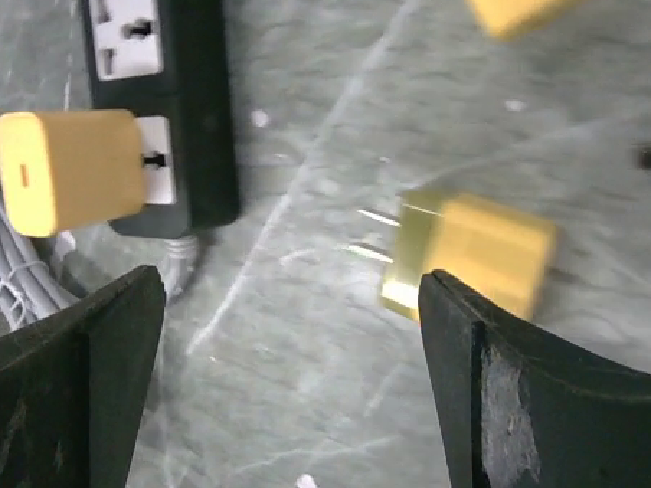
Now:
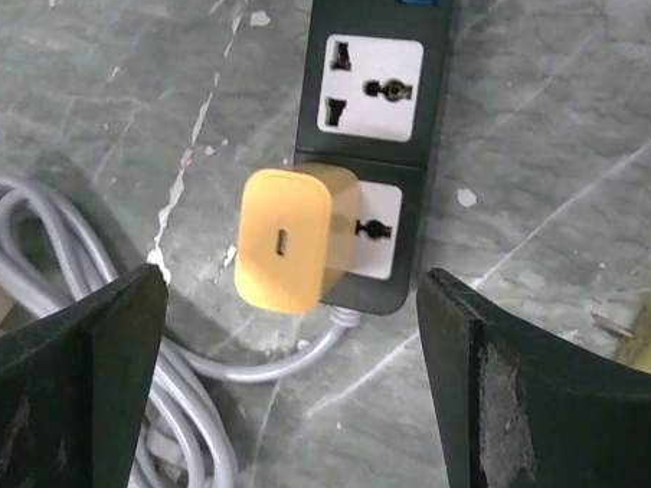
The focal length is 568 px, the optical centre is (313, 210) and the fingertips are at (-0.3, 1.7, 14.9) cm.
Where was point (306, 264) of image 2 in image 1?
[42, 190]
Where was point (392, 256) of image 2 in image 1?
[172, 181]
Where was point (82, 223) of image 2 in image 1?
[1, 206]
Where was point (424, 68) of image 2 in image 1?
[159, 0]
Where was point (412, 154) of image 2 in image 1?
[169, 83]
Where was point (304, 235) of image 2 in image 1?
[37, 165]
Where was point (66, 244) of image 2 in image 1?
out of view
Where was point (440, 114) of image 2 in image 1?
[222, 44]
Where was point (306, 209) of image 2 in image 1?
[33, 142]
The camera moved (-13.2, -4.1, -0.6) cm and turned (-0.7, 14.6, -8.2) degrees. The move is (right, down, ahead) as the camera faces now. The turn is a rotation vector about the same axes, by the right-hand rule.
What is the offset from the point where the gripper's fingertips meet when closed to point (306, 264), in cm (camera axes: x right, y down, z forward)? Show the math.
Same point in image 1: (42, 190)
Lens distortion: small
With the camera's turn undone = (42, 190) rotated by (0.7, -14.6, 8.2) degrees = (-158, 122)
Parallax in x = -158 - 306 = -464 px
Pixels from centre = -158 - 313 = -471 px
Depth = (focal length · move right - pixels from centre · move ahead) / parallax = (568 · (-13.2) - (-471) · (-0.6)) / (-464) = (-7497.6 - 282.6) / (-464) = -7780.2 / (-464) = 16.8 cm
Right of the camera = (x - centre x) · depth / focal length = (306 - 313) · 16.8 / 568 = -0.2 cm
Down from the camera = (y - centre y) · depth / focal length = (264 - 210) · 16.8 / 568 = 1.6 cm
From the fingertips = (right, down, depth) - fingertips = (-0.2, 1.6, 16.8) - (-0.3, 1.7, 14.9) = (0.1, -0.1, 1.9) cm
Between the fingers? maybe
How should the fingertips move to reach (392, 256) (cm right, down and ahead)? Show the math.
Same point in image 1: (172, 181)
Lens distortion: small
With the camera's turn undone = (172, 181) rotated by (0.7, -14.6, 8.2) degrees = (11, 138)
Parallax in x = 11 - 392 = -381 px
Pixels from centre = 11 - 313 = -302 px
Depth = (focal length · move right - pixels from centre · move ahead) / parallax = (568 · (-13.2) - (-302) · (-0.6)) / (-381) = (-7497.6 - 181.2) / (-381) = -7678.8 / (-381) = 20.2 cm
Right of the camera = (x - centre x) · depth / focal length = (392 - 313) · 20.2 / 568 = 2.8 cm
Down from the camera = (y - centre y) · depth / focal length = (256 - 210) · 20.2 / 568 = 1.6 cm
From the fingertips = (right, down, depth) - fingertips = (2.8, 1.6, 20.2) - (-0.3, 1.7, 14.9) = (3.1, -0.1, 5.3) cm
Between the fingers? no
